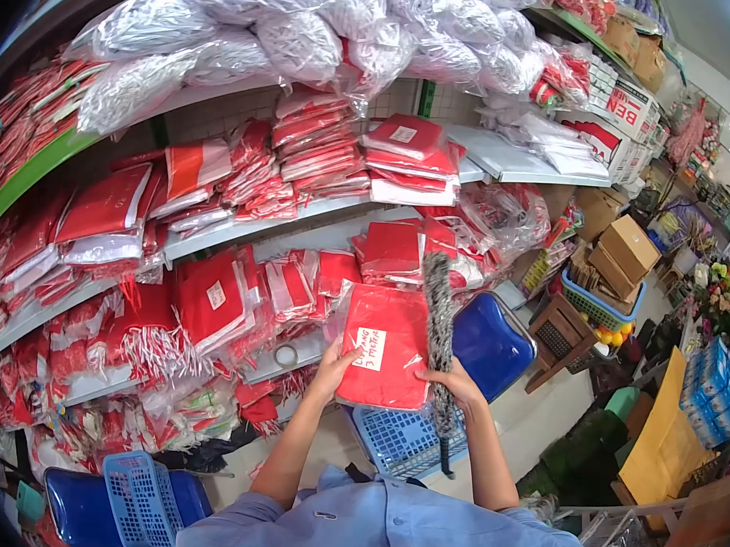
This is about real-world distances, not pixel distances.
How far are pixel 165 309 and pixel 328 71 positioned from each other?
0.750 metres

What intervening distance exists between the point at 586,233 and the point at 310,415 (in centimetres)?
217.6

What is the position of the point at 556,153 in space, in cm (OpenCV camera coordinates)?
(73.5, -47.4, 88.3)

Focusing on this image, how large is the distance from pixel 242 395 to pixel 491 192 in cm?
148.1

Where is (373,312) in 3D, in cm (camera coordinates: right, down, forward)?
(1.7, 7.5, 55.5)

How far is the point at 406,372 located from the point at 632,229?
1214mm

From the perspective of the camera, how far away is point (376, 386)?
0.475 meters

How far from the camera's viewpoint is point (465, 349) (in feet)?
4.578

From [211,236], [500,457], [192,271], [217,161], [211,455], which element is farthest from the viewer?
[211,455]

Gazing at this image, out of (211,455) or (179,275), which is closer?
(179,275)

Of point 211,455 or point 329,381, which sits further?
point 211,455

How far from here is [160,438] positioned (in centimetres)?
86.0

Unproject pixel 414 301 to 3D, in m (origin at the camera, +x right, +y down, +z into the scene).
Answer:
(0.099, 0.056, 0.578)

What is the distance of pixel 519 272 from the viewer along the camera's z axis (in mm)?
1788

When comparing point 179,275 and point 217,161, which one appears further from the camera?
point 179,275

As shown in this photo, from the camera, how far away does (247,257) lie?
2.674ft

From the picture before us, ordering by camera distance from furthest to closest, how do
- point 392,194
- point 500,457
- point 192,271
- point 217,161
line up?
point 192,271, point 392,194, point 217,161, point 500,457

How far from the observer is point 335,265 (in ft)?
2.978

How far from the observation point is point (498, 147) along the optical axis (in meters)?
0.953

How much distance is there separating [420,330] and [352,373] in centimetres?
15.1

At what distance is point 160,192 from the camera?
45.7 cm

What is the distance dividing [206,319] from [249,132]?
19.36 inches

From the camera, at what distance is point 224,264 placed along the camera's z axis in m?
0.802
